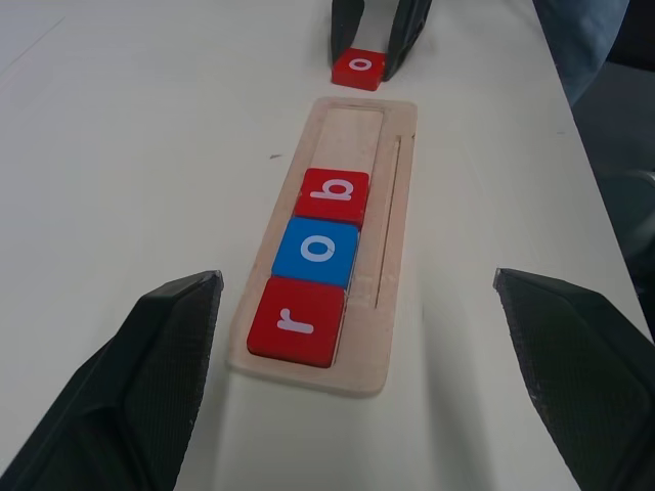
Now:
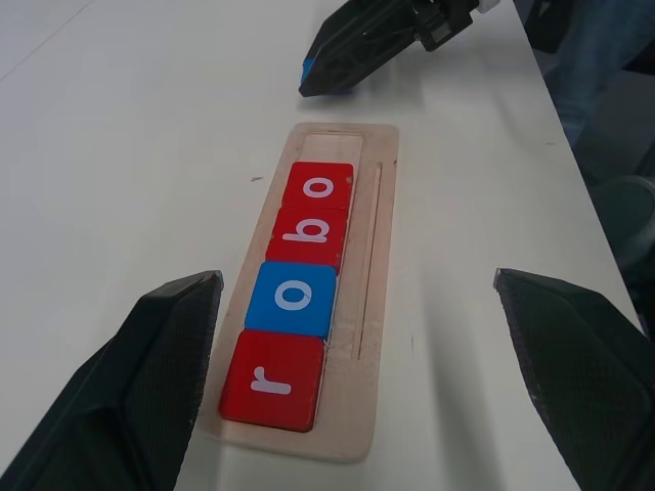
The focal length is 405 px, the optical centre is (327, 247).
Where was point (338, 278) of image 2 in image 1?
[359, 236]
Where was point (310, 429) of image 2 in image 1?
[330, 365]
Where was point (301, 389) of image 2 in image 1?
[323, 330]
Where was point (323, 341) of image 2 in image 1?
[344, 290]
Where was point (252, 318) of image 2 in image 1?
[278, 267]
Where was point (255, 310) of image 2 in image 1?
[281, 260]
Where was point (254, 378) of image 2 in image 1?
[280, 318]
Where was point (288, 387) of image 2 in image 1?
[311, 327]
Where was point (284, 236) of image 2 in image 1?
[311, 194]
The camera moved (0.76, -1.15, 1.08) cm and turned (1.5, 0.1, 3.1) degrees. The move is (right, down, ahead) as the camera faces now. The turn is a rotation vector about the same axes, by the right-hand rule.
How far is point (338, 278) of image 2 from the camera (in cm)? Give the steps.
In image 1: (359, 236)
Lens distortion: small
Corrected for the turn = (359, 236) rotated by (-1.5, -0.1, -3.1) degrees = (358, 245)
Parallax in y = 245 − 278 = -33 px
Pixels from centre = 245 − 247 = -2 px
Depth = (focal length × move down − pixels from centre × move ahead) ÷ parallax = (405 × (-1.15) − (-2) × 1.08) ÷ (-33) = (-465.75 − (-2.16)) ÷ (-33) = -463.59 ÷ (-33) = 14.0 cm
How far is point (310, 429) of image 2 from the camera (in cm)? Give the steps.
In image 1: (330, 365)
Lens distortion: small
Corrected for the turn = (330, 365) rotated by (-1.5, -0.1, -3.1) degrees = (336, 376)
Parallax in y = 376 − 429 = -53 px
Pixels from centre = 376 − 247 = 129 px
Depth = (focal length × move down − pixels from centre × move ahead) ÷ parallax = (405 × (-1.15) − 129 × 1.08) ÷ (-53) = (-465.75 − 139.32) ÷ (-53) = -605.07 ÷ (-53) = 11.4 cm
